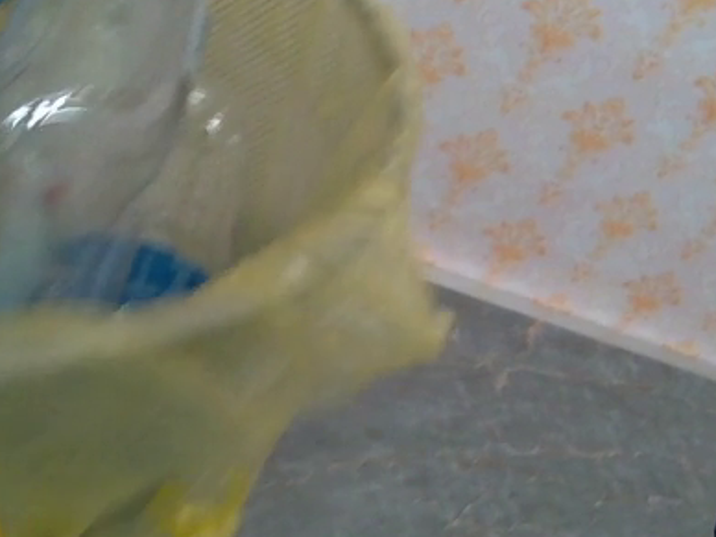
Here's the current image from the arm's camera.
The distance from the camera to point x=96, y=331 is 11.0 cm.
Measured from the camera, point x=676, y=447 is 58.8 cm away.
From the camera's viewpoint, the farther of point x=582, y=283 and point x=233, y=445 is point x=582, y=283.
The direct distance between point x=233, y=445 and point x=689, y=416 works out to 57.9 cm.
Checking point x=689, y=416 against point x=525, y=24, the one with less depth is point x=525, y=24.
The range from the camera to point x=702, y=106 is 53.9 cm.
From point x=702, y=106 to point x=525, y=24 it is 15.1 cm.
